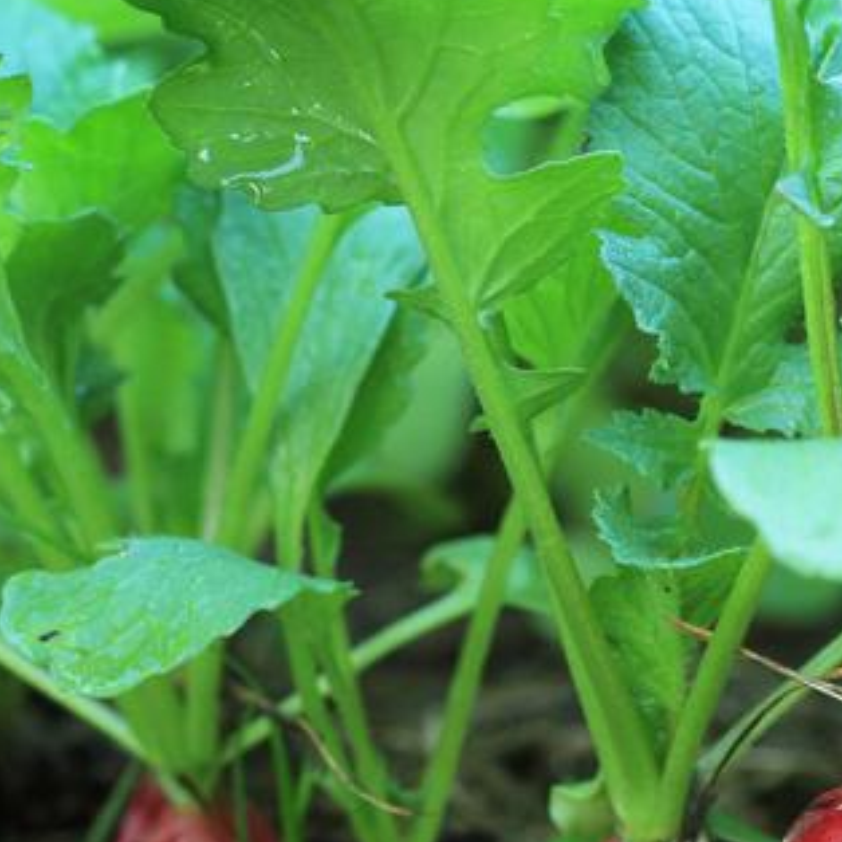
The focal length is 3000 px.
Q1. Looking at this photo, what's the depth of point (529,323)? (in cm) A rough figure will do. Just the number.
A1. 41

Q2. What's the depth of the green leaf at (719,181) in this frame? (in cm) A rough figure will do. Just the number.
A2. 39

Q3. What depth would a depth sensor at the camera report for the green stem at (827,333)? (in cm) A rough figure will do. Just the number.
A3. 36

